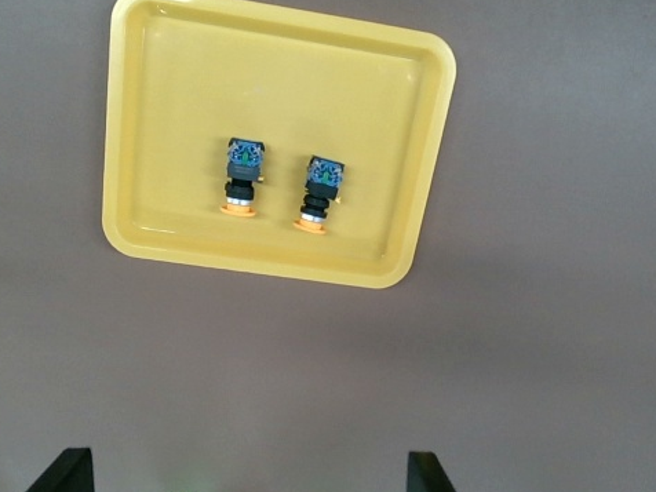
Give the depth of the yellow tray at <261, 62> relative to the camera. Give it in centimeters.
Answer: 54.2cm or so.
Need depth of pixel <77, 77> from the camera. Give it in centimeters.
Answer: Its depth is about 52.6cm.
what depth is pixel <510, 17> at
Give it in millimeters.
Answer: It's about 557mm away.
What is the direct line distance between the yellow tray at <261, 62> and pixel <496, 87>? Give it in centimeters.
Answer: About 24.6cm, straight-line.
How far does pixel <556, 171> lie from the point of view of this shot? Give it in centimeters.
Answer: Approximately 60.8cm.
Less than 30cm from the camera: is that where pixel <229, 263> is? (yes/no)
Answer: No
